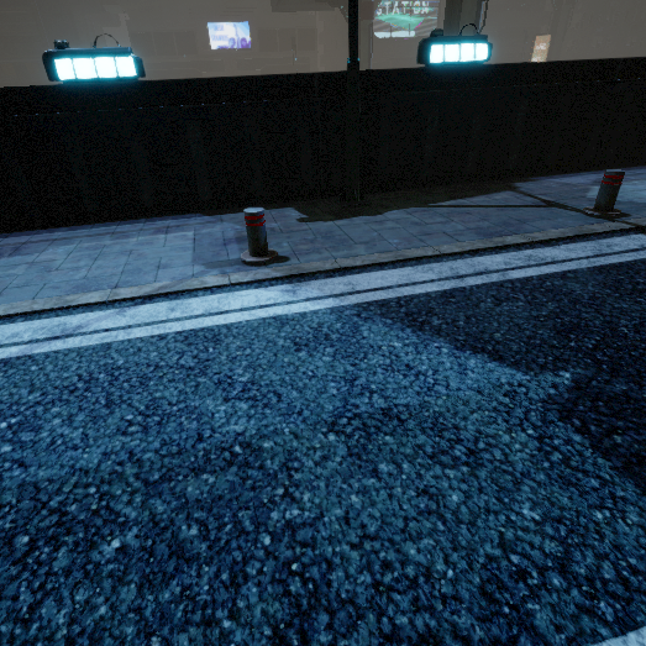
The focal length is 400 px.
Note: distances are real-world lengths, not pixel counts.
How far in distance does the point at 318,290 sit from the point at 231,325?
1001 mm

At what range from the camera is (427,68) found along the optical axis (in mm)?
6931

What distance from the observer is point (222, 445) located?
7.51 ft

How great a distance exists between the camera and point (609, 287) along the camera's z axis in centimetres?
390

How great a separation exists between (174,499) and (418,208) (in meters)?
5.89

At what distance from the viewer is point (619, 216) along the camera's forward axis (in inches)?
229

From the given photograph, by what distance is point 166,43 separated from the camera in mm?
50076

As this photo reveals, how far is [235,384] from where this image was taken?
2.77 metres

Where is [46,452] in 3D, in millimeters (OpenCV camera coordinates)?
(-1635, 767, 2268)

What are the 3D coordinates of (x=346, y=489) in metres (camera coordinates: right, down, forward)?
(0.12, 0.85, 2.01)

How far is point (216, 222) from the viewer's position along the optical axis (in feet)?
20.7

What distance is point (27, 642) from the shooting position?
1.46 m

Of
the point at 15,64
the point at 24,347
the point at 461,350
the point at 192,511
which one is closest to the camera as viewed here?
the point at 192,511

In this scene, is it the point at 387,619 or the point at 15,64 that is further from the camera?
the point at 15,64

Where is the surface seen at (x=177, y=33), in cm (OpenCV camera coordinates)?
(-1855, -3658, 4992)

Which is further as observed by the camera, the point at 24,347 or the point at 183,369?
the point at 24,347

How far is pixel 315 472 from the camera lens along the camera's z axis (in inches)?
83.1

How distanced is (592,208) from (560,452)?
5.22 meters

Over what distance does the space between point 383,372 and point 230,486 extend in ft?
4.32

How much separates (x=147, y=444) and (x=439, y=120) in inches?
288

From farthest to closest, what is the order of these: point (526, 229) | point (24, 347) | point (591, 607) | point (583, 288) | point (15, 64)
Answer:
point (15, 64), point (526, 229), point (583, 288), point (24, 347), point (591, 607)

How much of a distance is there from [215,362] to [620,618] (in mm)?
2583

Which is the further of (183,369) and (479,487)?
(183,369)
